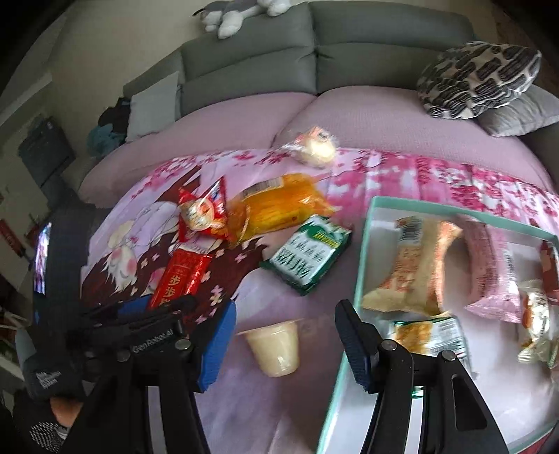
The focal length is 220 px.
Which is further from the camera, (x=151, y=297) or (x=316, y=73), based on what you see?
(x=316, y=73)

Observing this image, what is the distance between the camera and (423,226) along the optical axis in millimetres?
145

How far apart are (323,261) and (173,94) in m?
1.33

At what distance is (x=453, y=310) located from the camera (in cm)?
13.3

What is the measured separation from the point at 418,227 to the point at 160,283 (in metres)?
0.25

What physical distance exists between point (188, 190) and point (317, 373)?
1.029ft

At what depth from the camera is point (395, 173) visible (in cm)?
25.3

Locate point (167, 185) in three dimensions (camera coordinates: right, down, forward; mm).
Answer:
(-221, -115, 356)

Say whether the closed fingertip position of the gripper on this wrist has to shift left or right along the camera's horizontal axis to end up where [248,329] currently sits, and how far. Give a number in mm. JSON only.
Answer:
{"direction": "left", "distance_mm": 31}

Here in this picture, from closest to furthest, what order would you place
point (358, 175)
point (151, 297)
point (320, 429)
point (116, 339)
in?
point (116, 339) → point (320, 429) → point (151, 297) → point (358, 175)

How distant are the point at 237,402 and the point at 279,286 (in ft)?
0.36

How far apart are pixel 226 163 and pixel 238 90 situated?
28.58 inches

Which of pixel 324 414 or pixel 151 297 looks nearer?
pixel 324 414

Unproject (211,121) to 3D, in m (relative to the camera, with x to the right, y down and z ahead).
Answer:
(-0.253, -0.438, 0.631)

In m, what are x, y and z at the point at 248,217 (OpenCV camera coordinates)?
(-0.034, -0.028, 0.207)

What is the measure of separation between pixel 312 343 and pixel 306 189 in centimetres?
14.5

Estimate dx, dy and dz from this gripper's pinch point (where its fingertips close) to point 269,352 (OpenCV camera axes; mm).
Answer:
(-11, 34, 2)

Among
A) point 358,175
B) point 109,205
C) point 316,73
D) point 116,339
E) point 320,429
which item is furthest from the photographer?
point 109,205

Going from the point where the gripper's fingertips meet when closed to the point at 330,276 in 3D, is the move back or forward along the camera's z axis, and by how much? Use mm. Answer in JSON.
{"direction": "forward", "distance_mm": 56}

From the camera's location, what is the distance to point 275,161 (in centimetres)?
32.7

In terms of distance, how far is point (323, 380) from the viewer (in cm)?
13.3

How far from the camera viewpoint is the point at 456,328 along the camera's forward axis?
0.338 ft

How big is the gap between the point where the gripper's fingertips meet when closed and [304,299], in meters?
0.05

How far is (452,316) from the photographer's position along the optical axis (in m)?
0.11

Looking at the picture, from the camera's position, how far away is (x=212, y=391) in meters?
0.14

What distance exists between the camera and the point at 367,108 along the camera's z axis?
40.1 cm

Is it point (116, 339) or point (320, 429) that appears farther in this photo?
point (320, 429)
